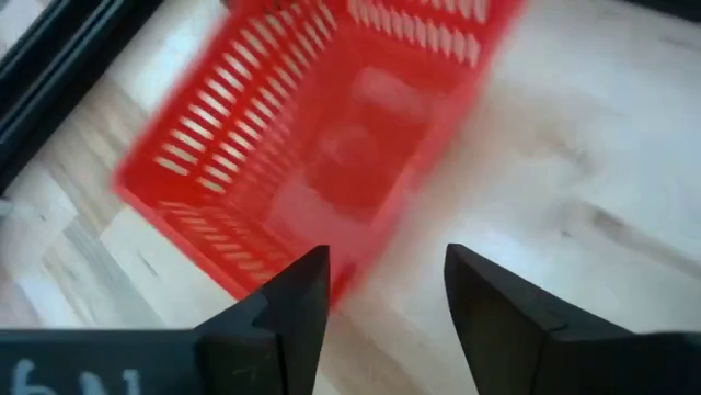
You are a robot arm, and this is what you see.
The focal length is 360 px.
1. Are the camera and the spot at (x=50, y=308) separated by more than 400 millimetres? Answer yes or no.
No
2. How far does the spot at (x=527, y=262) lie from the point of view of this shot? Reply in plain English.
The distance from the camera to the spot at (x=527, y=262) comes out to 156 millimetres.
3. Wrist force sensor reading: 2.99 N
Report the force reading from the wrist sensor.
The wrist force sensor reads 2.99 N.
4. Compute the depth of the red basket located at (x=319, y=132) in camera coordinates. Reply in plain English.
In camera coordinates, the red basket located at (x=319, y=132) has a depth of 203 millimetres.
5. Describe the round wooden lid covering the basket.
The basket has no lid; its top is open.
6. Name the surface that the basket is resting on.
a light wood-look surface
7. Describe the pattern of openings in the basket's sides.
rows of elongated slots
8. Assess if the spot at (x=147, y=162) is at a larger distance from the camera than the spot at (x=263, y=102). Answer yes or no.
No
